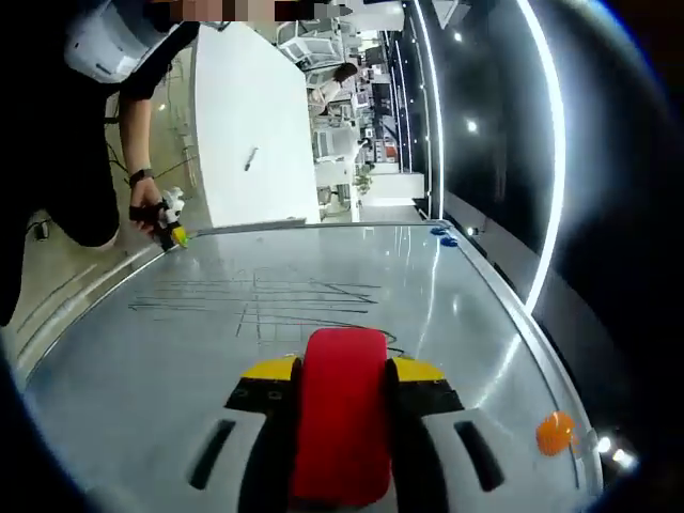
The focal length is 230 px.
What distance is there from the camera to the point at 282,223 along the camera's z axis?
45.2cm

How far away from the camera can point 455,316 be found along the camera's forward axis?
172 millimetres

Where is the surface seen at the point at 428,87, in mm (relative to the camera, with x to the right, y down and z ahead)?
(1881, -3868, 3664)

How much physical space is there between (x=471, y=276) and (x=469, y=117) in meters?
3.500

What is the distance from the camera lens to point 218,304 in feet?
0.698

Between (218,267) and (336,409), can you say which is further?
(218,267)

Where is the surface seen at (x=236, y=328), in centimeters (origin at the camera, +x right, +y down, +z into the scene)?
(-9.6, 6.2, 17.8)

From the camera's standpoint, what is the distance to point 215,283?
25.2 centimetres

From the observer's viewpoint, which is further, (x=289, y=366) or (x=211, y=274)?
(x=211, y=274)

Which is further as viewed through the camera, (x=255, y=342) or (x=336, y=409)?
(x=255, y=342)

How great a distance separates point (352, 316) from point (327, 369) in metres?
0.092

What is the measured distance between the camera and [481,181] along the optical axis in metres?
2.535

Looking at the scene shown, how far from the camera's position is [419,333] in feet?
0.528

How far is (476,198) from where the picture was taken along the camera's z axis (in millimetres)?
2761

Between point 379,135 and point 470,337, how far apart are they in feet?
22.095

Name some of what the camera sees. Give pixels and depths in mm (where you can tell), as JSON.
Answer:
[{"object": "whiteboard", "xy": [461, 310], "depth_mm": 179}, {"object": "red eraser", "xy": [342, 417], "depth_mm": 78}, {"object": "white block", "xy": [251, 139], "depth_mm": 738}, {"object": "orange magnet", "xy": [555, 433]}]

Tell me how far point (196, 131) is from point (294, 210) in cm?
79.3

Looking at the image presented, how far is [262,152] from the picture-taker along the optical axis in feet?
2.742
